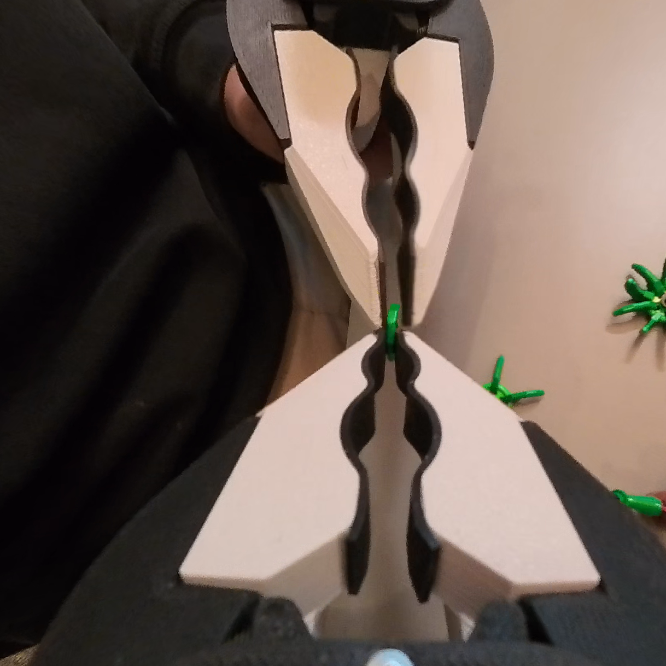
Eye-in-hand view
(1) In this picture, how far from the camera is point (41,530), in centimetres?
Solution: around 22.1 centimetres
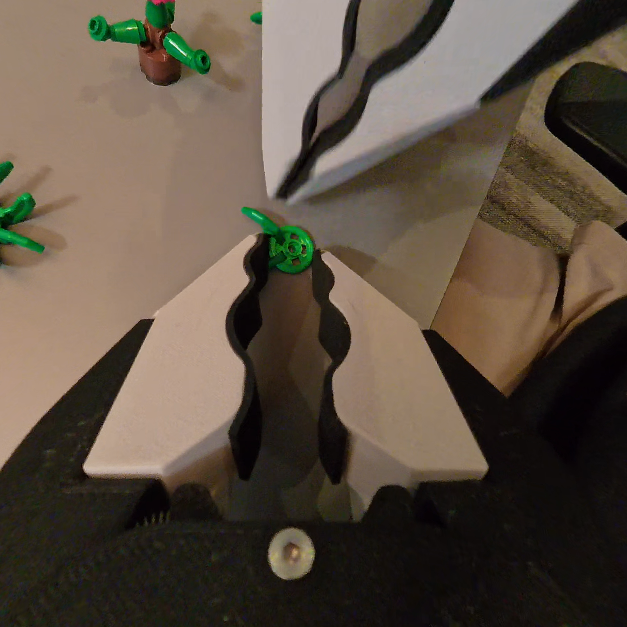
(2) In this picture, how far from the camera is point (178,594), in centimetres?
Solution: around 4.8 centimetres
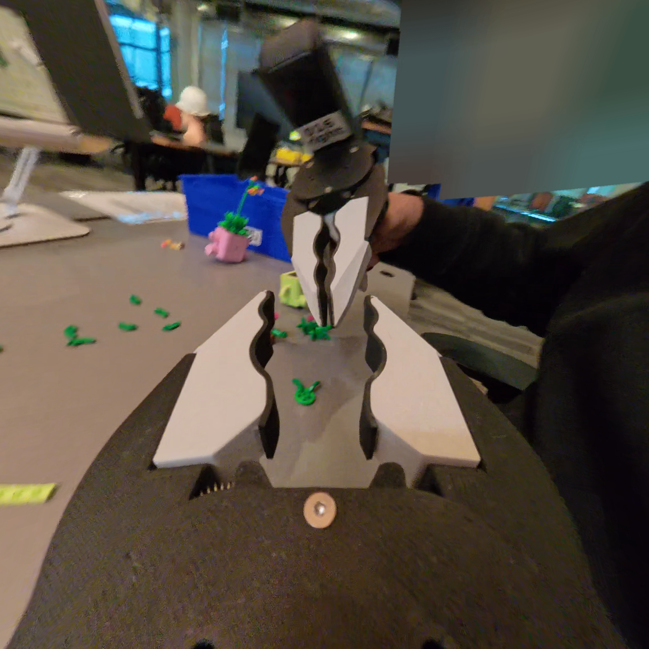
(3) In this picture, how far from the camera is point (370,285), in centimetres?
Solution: around 54.7 centimetres
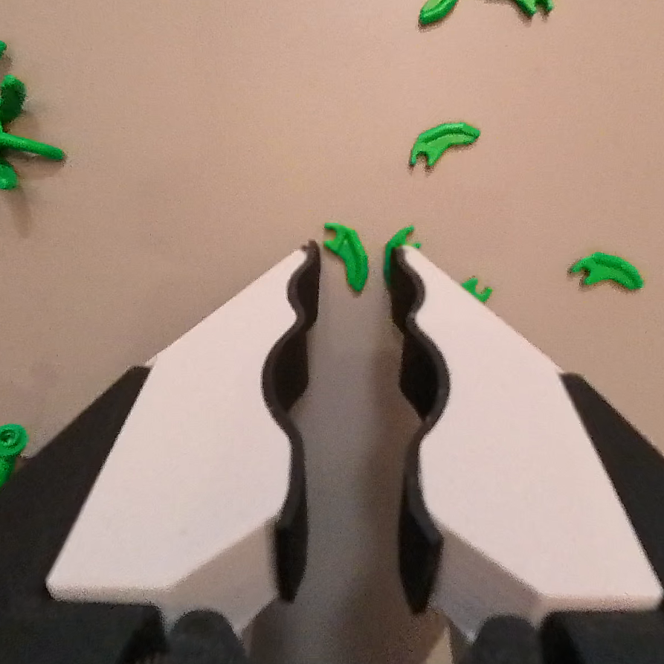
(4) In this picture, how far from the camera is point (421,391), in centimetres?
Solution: around 10.7 centimetres
